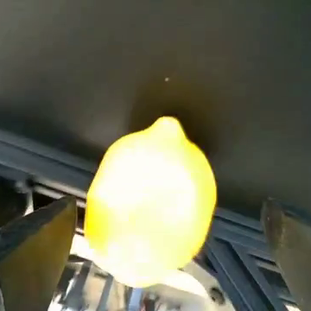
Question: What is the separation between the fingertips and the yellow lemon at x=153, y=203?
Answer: approximately 0.008 m

